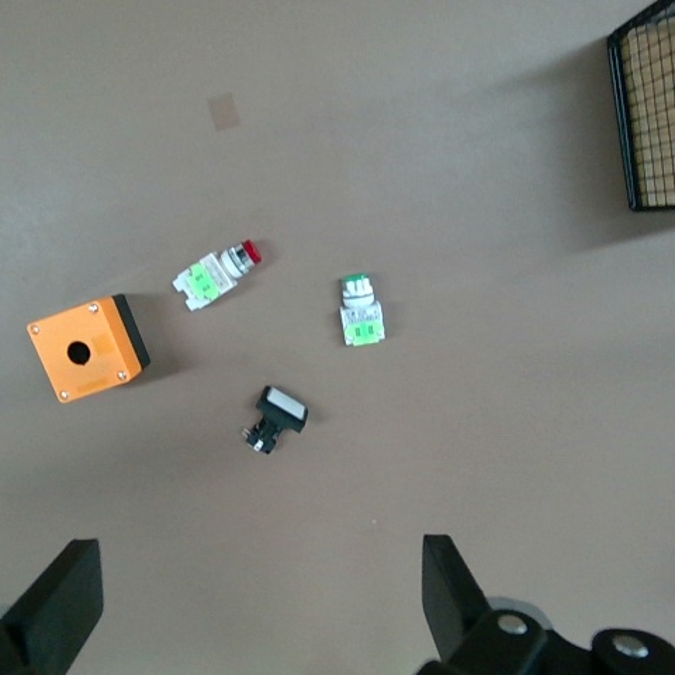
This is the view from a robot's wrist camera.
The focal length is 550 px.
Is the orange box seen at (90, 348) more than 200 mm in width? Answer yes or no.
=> No
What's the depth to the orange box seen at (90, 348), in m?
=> 0.484
